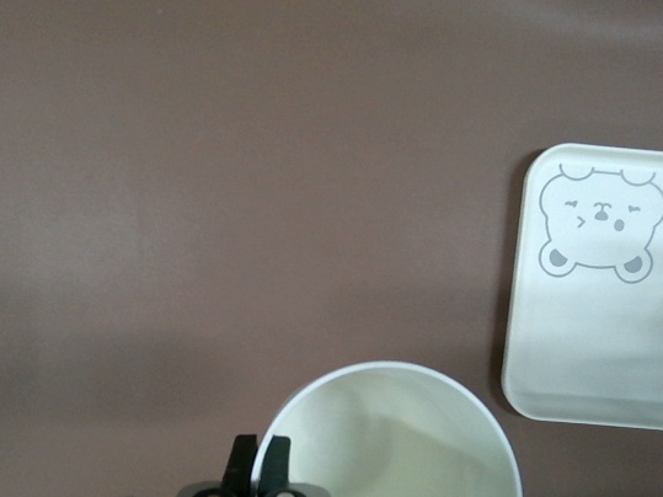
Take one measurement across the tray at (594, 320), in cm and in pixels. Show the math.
True size: about 22.2 cm
Edges: (589, 422), (612, 147)
Size in the image = sqrt((612 - 589)^2 + (422 - 147)^2) = 276 px
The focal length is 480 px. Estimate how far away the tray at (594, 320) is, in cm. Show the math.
Distance = focal length * true size / size in the image = 480 * 22.2 / 276 = 38.6 cm
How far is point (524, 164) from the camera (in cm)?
38.2
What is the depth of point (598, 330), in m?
0.387
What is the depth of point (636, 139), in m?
0.380
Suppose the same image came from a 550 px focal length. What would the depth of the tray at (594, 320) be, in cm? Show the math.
Distance = focal length * true size / size in the image = 550 * 22.2 / 276 = 44.2 cm
